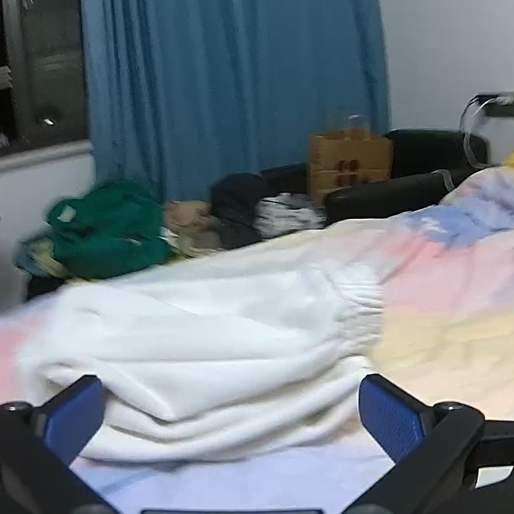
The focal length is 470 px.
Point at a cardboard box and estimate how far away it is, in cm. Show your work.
Position in the image: (343, 157)
Edge pixels: (308, 169), (392, 161)
Size in the image = √((392 − 308)² + (169 − 161)²) = 84 px
True size ≈ 37.3 cm
Distance = focal length × true size / size in the image = 470 × 37.3 / 84 = 208.7 cm
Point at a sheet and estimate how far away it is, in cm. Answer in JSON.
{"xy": [498, 278], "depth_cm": 62.8}
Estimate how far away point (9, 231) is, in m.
1.82
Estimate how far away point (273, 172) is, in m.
2.06
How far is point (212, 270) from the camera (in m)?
0.78
